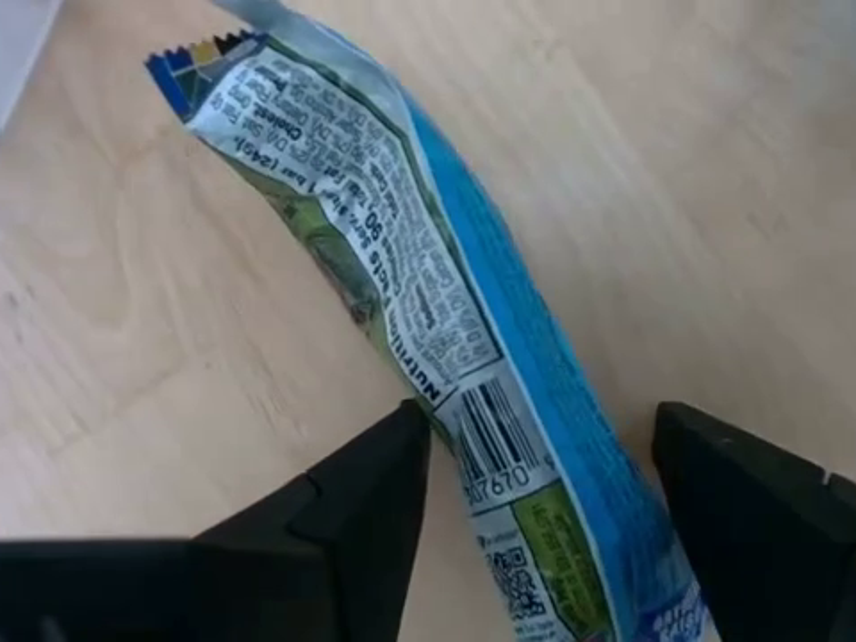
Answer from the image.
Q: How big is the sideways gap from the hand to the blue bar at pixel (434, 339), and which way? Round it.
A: 2 centimetres to the left
